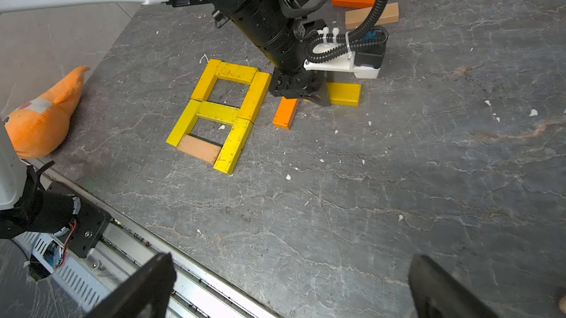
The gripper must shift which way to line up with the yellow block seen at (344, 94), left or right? right
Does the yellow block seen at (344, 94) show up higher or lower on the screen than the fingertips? Higher.
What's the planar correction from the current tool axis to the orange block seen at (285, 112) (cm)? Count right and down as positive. (-1.9, 7.5)
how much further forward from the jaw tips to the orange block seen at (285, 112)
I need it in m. 0.306
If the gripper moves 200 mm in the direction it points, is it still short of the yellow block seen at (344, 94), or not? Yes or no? Yes.
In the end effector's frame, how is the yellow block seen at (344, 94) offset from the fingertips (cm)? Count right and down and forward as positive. (7.3, 4.4, 30.0)
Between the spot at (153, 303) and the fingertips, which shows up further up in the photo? The fingertips.
